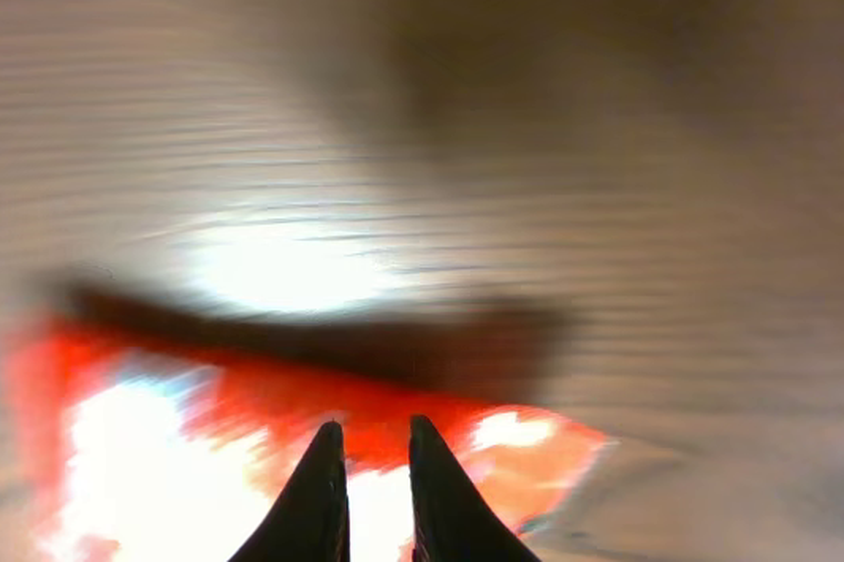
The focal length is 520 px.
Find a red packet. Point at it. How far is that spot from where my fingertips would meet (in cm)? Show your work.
Where the fingertips would meet: pixel (363, 463), depth ≈ 9.5 cm
Red packet: pixel (167, 428), depth ≈ 16.3 cm
Forward = object depth − fingertip depth = 16.3 − 9.5 = 6.8 cm
Right of the fingertips ≈ -6.3 cm
Down from the fingertips ≈ 1.4 cm
Distance = √(forward² + right² + down²) = √(6.8² + (-6.3)² + 1.4²) = 9.4 cm
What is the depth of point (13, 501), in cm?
19.2
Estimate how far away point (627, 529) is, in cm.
18.3
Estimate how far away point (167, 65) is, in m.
0.14
